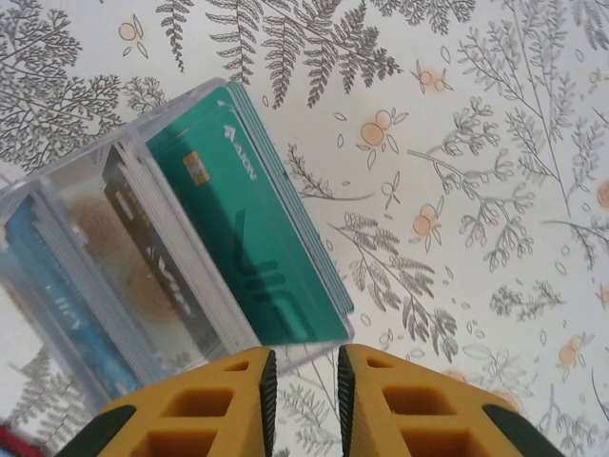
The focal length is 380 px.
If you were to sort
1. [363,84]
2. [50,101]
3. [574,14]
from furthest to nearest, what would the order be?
[574,14]
[363,84]
[50,101]

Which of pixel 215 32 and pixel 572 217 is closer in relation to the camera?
pixel 215 32

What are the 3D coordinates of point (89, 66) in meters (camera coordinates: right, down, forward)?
(-0.097, -0.072, 0.166)

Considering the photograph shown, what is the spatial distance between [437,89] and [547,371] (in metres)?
0.194

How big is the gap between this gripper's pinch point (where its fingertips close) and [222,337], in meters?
0.041

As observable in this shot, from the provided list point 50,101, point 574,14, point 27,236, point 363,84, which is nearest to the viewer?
point 27,236

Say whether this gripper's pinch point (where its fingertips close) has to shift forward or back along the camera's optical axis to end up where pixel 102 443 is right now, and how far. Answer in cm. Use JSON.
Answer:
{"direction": "back", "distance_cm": 3.9}

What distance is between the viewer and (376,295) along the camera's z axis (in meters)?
0.209

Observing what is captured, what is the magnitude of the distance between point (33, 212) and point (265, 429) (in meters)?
0.104

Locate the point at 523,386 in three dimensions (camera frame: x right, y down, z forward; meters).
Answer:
(0.140, 0.102, 0.238)

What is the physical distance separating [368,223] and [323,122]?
5.9 cm

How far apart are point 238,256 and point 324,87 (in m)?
0.104

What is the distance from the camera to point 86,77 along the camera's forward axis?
16.6 cm

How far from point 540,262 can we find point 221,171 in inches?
8.23

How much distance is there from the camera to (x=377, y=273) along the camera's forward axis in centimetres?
20.8

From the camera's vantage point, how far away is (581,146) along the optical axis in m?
0.230

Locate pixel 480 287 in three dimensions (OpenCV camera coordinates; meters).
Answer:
(0.105, 0.036, 0.224)

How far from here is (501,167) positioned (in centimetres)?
21.9

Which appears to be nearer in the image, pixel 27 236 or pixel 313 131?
pixel 27 236

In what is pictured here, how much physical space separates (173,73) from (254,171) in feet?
0.296

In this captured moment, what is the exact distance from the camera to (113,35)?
167mm

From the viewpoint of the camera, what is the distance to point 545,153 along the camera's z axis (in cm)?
22.5

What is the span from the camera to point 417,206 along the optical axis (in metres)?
0.209

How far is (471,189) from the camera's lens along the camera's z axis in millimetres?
216

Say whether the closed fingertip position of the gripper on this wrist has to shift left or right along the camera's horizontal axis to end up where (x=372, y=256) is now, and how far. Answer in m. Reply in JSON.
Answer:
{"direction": "right", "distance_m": 0.036}

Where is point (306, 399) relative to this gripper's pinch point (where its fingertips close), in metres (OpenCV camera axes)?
(0.000, 0.060, 0.112)

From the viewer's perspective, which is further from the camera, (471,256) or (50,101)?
(471,256)
